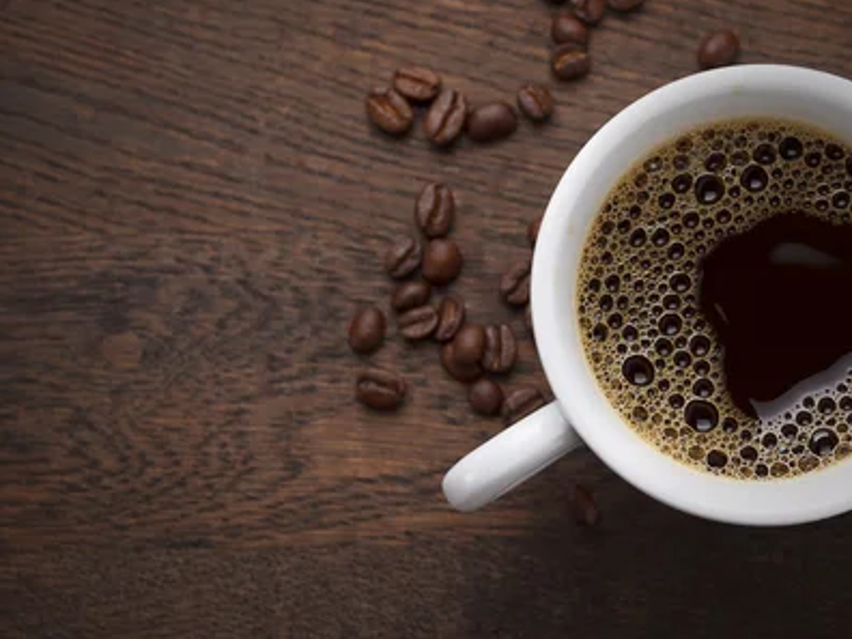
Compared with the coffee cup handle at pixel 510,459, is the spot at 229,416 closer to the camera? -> No.
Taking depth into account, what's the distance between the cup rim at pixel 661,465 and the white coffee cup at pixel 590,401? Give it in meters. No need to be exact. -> 0.02 m.
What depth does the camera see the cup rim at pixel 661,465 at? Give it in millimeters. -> 390 mm.
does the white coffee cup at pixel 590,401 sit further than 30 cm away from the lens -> Yes.
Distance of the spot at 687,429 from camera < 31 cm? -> No.
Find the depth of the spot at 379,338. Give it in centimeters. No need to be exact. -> 45 cm.
